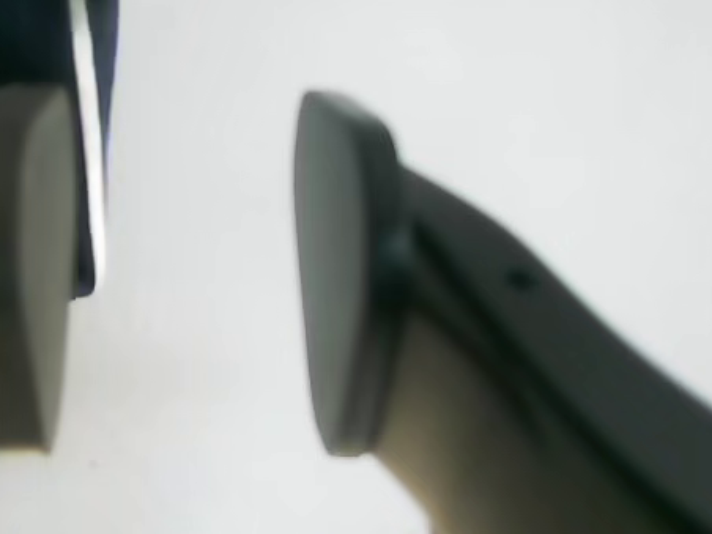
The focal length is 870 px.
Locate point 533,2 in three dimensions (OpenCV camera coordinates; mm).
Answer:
(39, -61, 205)

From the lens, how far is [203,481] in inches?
8.26

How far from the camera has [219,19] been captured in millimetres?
186

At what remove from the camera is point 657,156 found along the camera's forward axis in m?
0.22

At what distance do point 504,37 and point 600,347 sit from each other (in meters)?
0.15

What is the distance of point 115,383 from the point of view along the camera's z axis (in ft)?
0.65

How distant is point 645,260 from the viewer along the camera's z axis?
0.748 ft

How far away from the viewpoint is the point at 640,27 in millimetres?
214

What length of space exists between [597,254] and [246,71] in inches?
3.78

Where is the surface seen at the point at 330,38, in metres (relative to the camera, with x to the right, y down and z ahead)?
(-0.006, -0.051, 0.194)

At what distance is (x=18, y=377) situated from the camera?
0.08 metres

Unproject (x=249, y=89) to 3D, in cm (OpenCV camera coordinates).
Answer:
(-2.4, -4.0, 19.1)

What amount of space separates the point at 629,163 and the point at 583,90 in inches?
0.84

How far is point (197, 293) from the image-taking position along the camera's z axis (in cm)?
19.9

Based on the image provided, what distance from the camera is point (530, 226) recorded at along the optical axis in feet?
0.71
